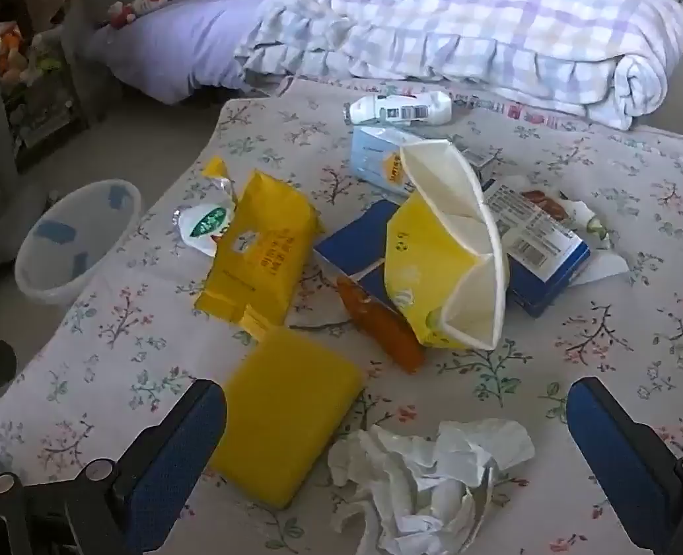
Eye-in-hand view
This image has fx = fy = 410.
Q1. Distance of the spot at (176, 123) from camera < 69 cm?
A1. no

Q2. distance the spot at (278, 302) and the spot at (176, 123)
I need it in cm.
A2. 128.9 cm

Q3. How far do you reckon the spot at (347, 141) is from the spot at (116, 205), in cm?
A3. 31.0 cm

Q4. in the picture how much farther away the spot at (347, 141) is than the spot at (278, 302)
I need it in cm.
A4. 15.5 cm

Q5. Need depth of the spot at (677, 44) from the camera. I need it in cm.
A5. 27.4 cm

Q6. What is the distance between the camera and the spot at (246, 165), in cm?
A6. 40.6 cm

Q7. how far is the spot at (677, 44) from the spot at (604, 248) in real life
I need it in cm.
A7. 28.6 cm

